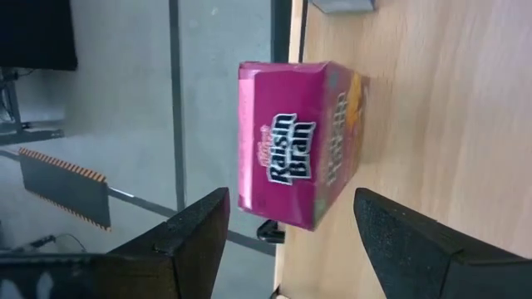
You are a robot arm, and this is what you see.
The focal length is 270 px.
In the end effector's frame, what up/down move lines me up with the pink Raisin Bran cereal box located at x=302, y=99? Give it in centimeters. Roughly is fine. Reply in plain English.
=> The gripper's vertical error to the pink Raisin Bran cereal box located at x=302, y=99, expressed in its own frame, is 4 cm up.
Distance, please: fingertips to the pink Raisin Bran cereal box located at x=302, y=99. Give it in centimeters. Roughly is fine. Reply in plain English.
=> Right now, the pink Raisin Bran cereal box located at x=302, y=99 is 4 cm from the gripper tips.
